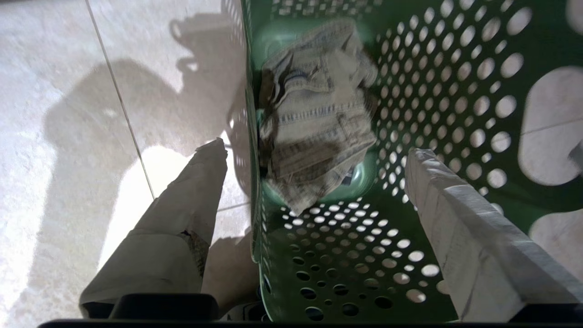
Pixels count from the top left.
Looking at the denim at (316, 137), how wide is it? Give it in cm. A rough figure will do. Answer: 18 centimeters
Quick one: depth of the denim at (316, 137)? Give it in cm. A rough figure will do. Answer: 48 centimeters
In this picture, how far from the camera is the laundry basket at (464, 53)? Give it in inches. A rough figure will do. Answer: 14 inches
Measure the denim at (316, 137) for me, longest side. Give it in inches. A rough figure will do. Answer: 12 inches
